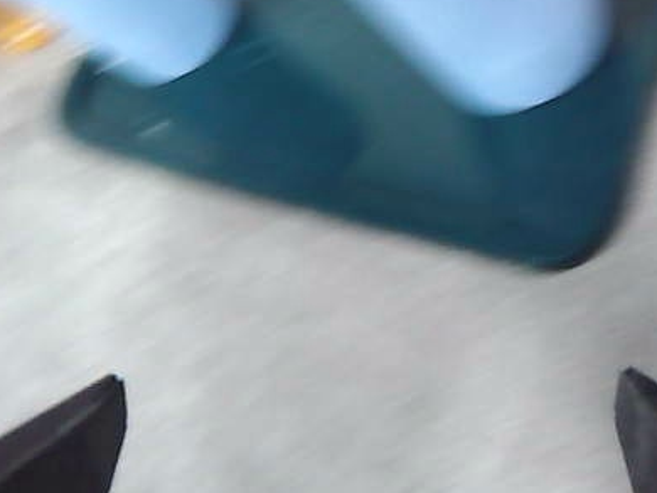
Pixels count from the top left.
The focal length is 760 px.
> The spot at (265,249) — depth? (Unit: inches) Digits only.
11.6
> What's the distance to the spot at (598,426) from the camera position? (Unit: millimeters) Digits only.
218
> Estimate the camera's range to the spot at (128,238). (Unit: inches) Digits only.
13.0
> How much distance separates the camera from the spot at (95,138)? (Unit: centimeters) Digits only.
35.8
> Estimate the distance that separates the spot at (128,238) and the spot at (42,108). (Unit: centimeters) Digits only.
10.7
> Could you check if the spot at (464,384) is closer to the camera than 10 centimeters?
no
